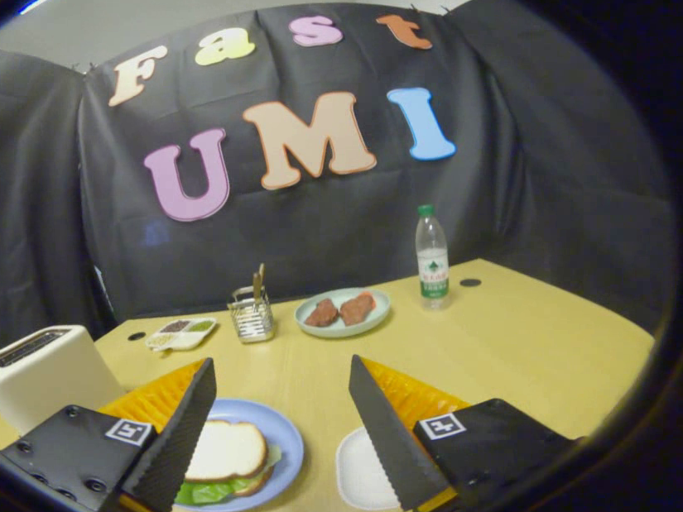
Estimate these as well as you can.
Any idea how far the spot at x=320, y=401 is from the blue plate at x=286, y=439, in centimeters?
9.8 centimeters
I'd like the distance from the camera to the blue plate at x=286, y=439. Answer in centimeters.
21.8 centimeters
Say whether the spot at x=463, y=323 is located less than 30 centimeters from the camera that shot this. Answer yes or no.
No
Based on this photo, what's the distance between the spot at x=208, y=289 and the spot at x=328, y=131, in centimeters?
71.8 centimeters
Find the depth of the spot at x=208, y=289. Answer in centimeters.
81.8 centimeters
